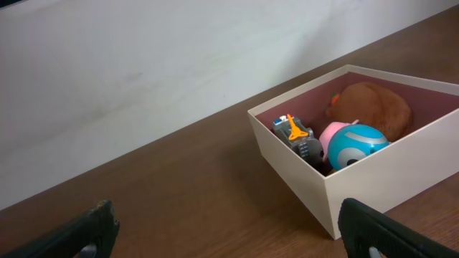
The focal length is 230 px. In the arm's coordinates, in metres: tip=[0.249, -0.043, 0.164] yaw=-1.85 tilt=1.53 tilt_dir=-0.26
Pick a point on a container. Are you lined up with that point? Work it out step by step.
Container: pixel (388, 178)
Spot straight below the gripper: below the picture
Gap right in the picture: about 0.121 m
Gap up in the picture: about 0.107 m
Picture right, in the arm's axes = (cos(yaw), sin(yaw)) = (cos(-1.85), sin(-1.85)) = (-0.276, -0.961)
Picture up, in the arm's axes = (-sin(yaw), cos(yaw)) = (0.961, -0.276)
Move = gap right * picture right + gap up * picture up = 0.121 * (-0.276, -0.961) + 0.107 * (0.961, -0.276) = (0.069, -0.146) m
New position = tip + move = (0.249, -0.043) + (0.069, -0.146) = (0.318, -0.189) m
Distance to move = sqrt(0.069^2 + (-0.146)^2) = 0.161 m
Lined up (within 0.02 m)? 0.161 >= 0.02, so no
